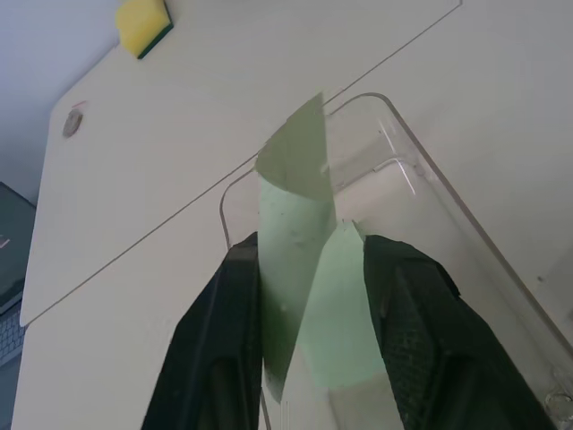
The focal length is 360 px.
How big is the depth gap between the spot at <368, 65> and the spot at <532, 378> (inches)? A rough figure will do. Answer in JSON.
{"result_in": 4}
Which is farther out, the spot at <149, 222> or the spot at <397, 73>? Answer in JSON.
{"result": "spot at <149, 222>"}
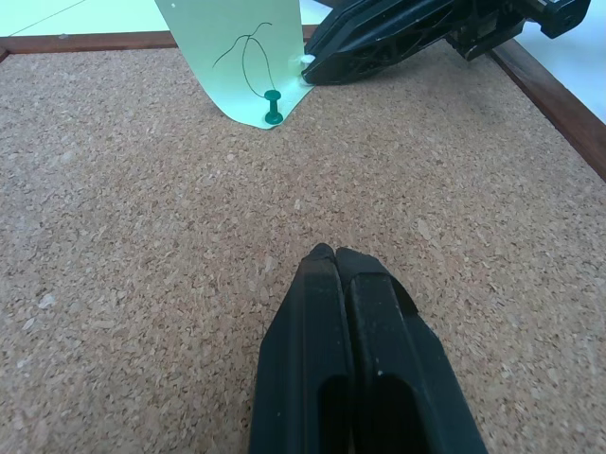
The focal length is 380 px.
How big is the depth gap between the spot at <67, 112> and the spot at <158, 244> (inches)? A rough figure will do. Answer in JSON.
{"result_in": 2}
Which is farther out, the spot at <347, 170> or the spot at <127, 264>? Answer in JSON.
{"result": "spot at <347, 170>"}
